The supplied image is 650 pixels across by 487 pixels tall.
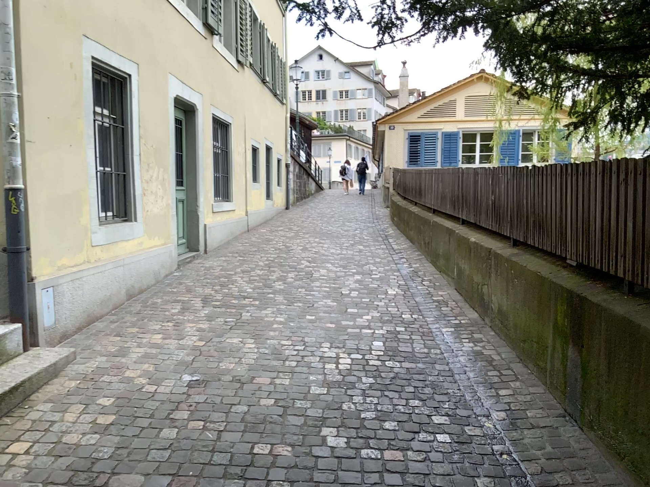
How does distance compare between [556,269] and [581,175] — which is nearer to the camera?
[581,175]

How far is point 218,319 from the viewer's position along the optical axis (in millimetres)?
4754

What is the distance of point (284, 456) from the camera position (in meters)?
2.59

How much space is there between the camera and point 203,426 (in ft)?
9.36

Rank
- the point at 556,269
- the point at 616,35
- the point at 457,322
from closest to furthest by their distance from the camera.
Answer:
the point at 616,35, the point at 556,269, the point at 457,322

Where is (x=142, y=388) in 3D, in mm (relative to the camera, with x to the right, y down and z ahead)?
(-1074, 875, 3277)

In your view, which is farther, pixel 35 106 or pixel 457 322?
pixel 457 322

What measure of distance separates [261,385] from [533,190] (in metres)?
2.28

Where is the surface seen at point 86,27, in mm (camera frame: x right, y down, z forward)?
(-1935, -1792, 4488)

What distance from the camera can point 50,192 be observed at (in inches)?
154

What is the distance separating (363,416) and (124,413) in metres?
1.31

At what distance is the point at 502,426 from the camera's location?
2932mm

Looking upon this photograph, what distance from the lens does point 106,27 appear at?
4961 millimetres

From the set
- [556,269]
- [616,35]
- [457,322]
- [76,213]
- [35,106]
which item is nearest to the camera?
[616,35]

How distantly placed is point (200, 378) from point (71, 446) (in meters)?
0.98

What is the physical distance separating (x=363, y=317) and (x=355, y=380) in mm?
1446

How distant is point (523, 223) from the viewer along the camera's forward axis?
4.05 metres

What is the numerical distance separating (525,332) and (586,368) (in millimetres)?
931

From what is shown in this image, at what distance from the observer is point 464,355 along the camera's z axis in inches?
158

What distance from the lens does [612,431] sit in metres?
2.53

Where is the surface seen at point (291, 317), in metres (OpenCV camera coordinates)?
(-0.25, 0.66, 4.89)

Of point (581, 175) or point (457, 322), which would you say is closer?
point (581, 175)

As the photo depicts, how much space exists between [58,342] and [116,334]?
0.43 metres
